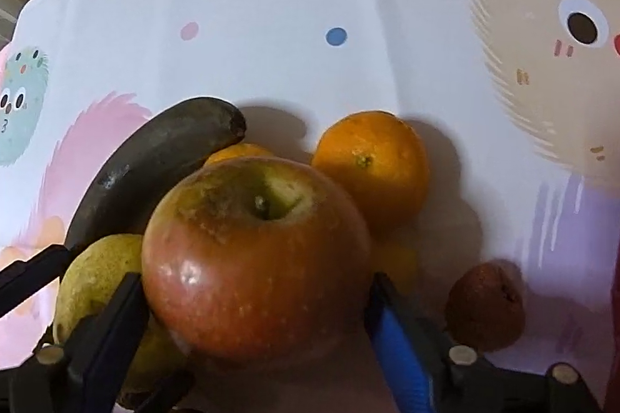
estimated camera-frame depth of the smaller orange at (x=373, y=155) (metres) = 0.13
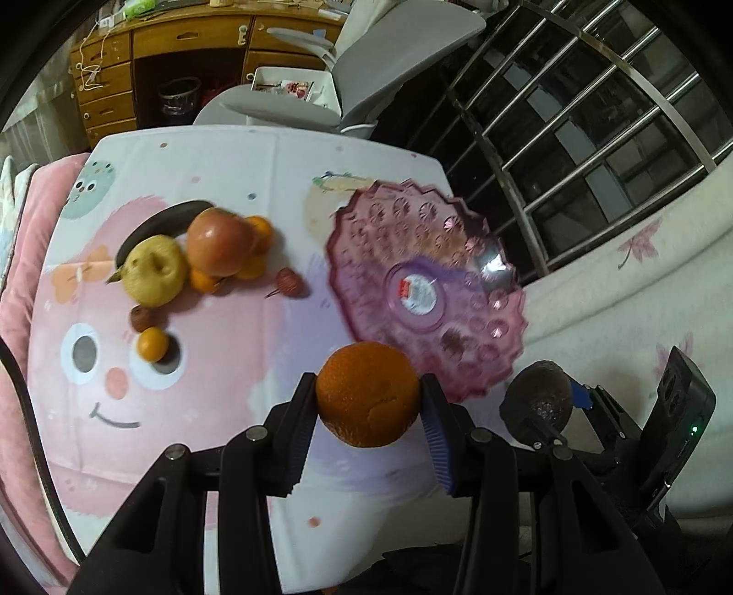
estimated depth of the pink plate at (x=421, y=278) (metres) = 0.38
